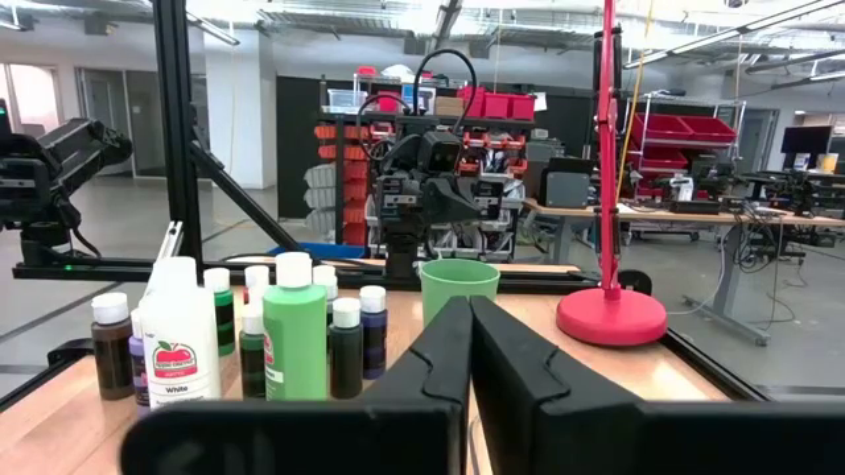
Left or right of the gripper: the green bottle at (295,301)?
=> left
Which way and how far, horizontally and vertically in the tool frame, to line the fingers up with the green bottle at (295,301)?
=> 10.8 centimetres to the left, 10.1 centimetres down
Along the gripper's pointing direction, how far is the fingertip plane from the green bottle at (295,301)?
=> 19.0 centimetres
